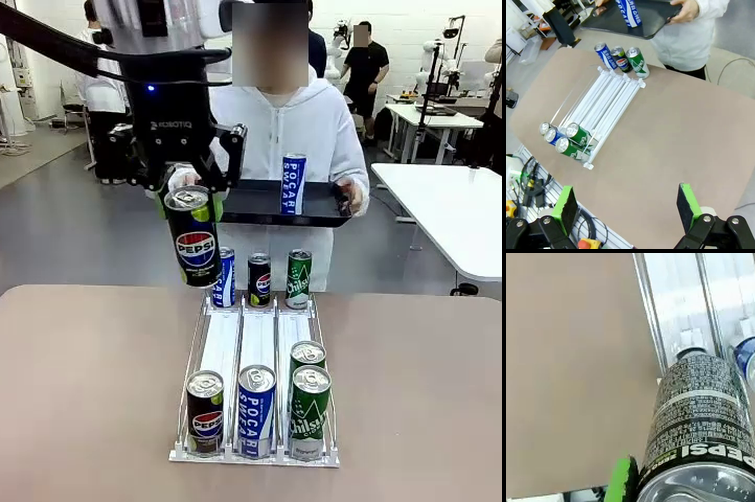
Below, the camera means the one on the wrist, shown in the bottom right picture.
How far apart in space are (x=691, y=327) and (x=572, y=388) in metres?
0.184

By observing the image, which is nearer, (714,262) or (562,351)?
(714,262)

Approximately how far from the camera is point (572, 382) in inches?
21.50

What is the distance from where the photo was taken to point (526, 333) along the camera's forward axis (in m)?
0.541

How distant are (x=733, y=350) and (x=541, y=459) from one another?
32.4cm

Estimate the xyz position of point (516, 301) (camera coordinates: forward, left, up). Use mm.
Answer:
(533, 163, 106)

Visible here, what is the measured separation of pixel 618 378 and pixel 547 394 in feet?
0.348

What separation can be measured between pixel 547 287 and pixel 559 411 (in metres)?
0.175

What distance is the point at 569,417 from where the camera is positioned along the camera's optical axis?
21.93 inches

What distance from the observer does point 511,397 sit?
562 millimetres

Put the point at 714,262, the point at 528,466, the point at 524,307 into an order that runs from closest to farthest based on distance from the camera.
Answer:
the point at 714,262 → the point at 524,307 → the point at 528,466

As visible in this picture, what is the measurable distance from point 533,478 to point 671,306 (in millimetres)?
332

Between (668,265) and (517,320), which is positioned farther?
(517,320)

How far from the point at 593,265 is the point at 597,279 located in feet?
0.066

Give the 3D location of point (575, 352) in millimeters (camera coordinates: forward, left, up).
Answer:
(537, 77, 34)

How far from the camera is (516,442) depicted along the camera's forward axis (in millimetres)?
576

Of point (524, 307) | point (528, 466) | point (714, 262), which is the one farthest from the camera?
point (528, 466)

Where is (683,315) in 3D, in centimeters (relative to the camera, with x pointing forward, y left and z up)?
(50.2, -6.8, 8.1)

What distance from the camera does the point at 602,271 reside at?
1.676 feet

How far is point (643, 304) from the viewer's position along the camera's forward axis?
0.513 meters

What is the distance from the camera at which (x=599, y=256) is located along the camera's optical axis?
507mm

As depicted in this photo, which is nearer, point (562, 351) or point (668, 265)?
point (668, 265)

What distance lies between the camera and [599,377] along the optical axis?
540mm
